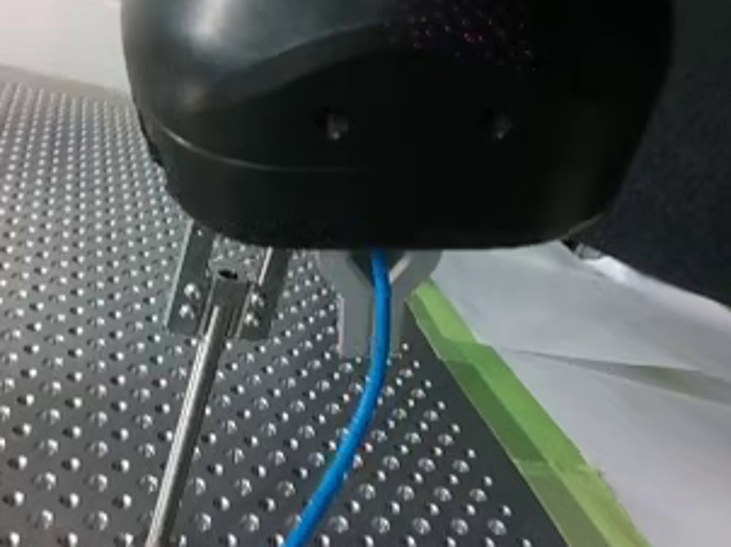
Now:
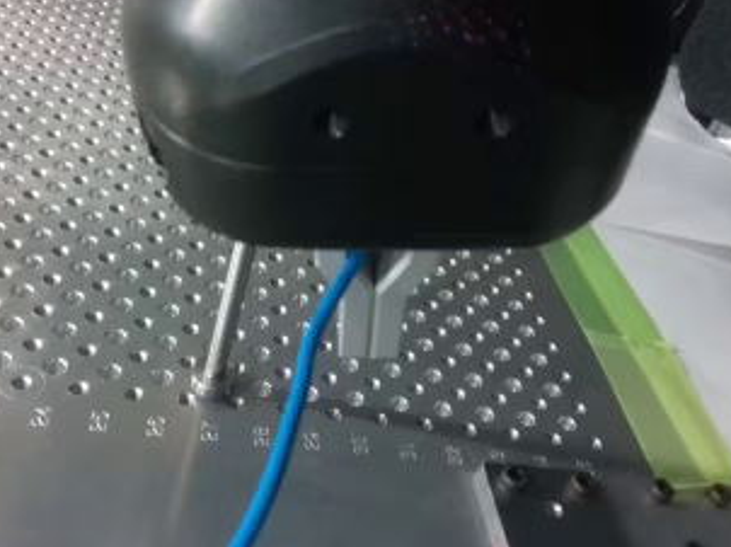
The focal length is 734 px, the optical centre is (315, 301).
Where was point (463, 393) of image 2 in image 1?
[413, 541]
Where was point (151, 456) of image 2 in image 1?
out of view
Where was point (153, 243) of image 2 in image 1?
[72, 408]
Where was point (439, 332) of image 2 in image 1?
[378, 476]
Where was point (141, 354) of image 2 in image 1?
[70, 538]
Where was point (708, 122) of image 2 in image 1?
[573, 246]
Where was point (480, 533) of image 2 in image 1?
out of view
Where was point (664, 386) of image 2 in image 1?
[596, 510]
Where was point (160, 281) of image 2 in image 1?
[84, 451]
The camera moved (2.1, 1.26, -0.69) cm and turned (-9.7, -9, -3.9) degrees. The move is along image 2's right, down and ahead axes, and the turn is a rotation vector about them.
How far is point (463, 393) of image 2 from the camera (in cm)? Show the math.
In image 1: (413, 541)
Lens distortion: small
Corrected for the turn = (413, 541) rotated by (9.7, 9, 3.9) degrees = (515, 425)
Parallax in x = 515 − 463 = 52 px
Pixels from centre = 515 − 315 = 200 px
Depth = (focal length × move right − pixels from centre × move ahead) / parallax = (734 × 2.1 − 200 × (-0.69)) / 52 = (1541.4 − (-138)) / 52 = 1679.4 / 52 = 32.3 cm
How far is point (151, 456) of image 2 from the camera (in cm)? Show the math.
In image 1: out of view, so can't triangulate
Depth by eye ≈ 26.2 cm
